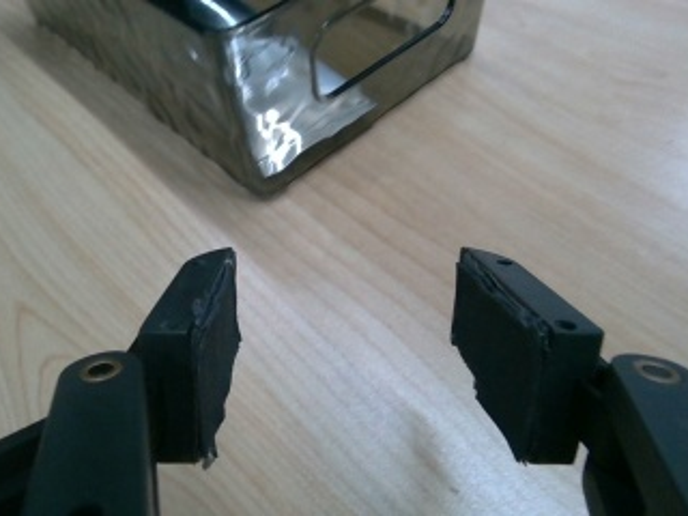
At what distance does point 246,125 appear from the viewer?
0.171m

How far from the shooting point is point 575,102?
0.225 metres

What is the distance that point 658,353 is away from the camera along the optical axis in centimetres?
15.5

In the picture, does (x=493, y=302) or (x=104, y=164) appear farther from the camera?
(x=104, y=164)

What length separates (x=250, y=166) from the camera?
18.4cm

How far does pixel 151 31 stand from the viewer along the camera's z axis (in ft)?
0.576

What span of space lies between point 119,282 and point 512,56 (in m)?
0.220

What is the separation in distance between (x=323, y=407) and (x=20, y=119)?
0.230 m

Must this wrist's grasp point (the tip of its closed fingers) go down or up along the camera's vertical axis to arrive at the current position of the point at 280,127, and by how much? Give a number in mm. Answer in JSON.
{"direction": "up", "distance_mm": 57}

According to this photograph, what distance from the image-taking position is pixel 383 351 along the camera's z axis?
15.8cm

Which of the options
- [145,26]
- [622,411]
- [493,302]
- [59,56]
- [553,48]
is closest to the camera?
[622,411]

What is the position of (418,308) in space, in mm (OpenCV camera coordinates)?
(26, 18, 167)

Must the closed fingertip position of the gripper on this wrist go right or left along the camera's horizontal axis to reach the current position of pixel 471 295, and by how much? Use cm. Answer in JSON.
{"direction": "right", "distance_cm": 2.6}

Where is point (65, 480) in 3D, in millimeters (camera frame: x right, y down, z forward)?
(-29, 24, 47)

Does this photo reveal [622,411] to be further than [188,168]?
No

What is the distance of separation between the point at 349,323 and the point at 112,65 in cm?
19.3

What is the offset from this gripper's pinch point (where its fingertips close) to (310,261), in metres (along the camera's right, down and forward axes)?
(-0.013, -0.005, 0.067)

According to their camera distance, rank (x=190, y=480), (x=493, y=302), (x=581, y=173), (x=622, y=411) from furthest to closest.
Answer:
1. (x=581, y=173)
2. (x=190, y=480)
3. (x=493, y=302)
4. (x=622, y=411)

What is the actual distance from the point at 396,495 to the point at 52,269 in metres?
0.156

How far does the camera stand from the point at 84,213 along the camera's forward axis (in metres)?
0.199

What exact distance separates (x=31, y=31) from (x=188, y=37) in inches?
8.72

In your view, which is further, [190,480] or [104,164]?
[104,164]

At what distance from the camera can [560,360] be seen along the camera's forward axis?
0.242 ft

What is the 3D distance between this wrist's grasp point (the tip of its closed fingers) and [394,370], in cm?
5.4

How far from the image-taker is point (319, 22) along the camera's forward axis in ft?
0.542

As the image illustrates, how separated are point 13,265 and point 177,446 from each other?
16.2 centimetres

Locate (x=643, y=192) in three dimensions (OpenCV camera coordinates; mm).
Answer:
(117, -26, 193)
